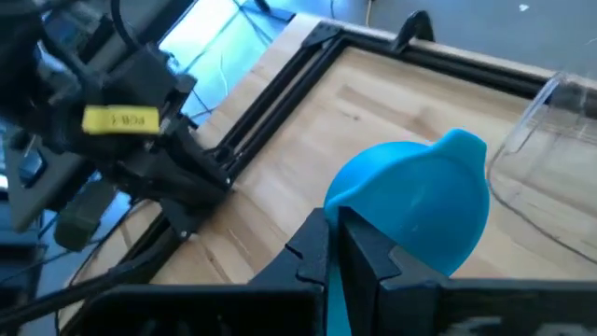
The distance separating the teal measuring cup @ (420,200) and point (325,177) is roughly 318 mm.
The straight-line distance between point (317,229) and point (539,274) is 295 mm.
Of point (67,108) and point (472,190), the camera is closer to point (472,190).
The 3D distance between point (479,128) and point (472,190) comes to 290 mm.
Point (479,128) sits 358 mm from the camera.
A string stretched from point (374,75) to point (67,108) would measure 394 mm.
Looking through the camera, the teal measuring cup @ (420,200) is about 113 mm away.
